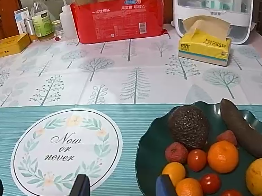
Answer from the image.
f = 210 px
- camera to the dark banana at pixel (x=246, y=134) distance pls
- 28.6 cm.
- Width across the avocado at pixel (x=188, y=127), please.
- 6.0 cm.
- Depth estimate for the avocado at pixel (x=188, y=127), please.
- 28.5 cm.
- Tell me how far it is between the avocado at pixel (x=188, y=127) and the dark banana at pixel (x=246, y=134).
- 10.0 cm.
